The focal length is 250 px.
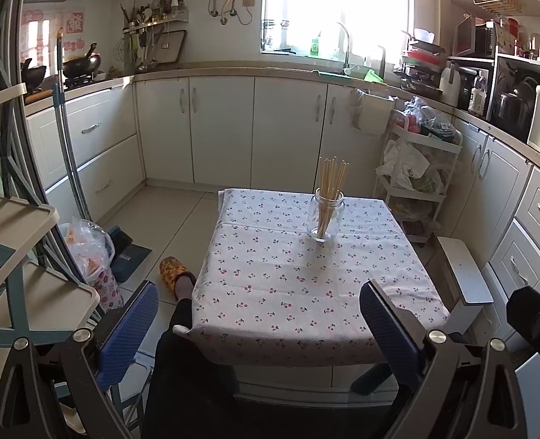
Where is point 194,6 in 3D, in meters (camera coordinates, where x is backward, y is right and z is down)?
(-1.278, -0.533, -1.556)

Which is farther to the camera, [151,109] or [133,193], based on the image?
[133,193]

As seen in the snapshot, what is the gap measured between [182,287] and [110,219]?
0.78m

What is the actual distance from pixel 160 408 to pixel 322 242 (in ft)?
1.65

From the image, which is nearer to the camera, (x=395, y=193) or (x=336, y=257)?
(x=336, y=257)

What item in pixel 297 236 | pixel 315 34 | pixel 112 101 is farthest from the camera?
pixel 315 34

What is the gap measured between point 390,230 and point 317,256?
260 millimetres

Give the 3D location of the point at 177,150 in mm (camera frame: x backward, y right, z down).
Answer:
(-1423, -561, -420)

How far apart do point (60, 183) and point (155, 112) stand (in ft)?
2.36

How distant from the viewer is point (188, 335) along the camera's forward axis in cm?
38.2

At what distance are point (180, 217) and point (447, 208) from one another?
149.0 cm

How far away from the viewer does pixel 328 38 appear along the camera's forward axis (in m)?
1.40

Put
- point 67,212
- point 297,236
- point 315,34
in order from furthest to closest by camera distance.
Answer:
point 315,34 → point 67,212 → point 297,236

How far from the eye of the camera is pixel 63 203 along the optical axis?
2.839 feet

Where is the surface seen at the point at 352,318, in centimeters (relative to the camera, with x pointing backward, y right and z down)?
(-42.0, 15.3, 18.3)

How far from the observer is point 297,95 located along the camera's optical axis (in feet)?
3.79

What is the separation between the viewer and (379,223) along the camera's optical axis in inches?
27.16

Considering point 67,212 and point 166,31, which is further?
point 166,31

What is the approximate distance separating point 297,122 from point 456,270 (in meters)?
1.03

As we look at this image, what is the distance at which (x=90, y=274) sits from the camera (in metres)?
0.64

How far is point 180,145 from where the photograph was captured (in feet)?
4.60

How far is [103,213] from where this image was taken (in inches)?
46.42

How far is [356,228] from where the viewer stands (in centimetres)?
66.1
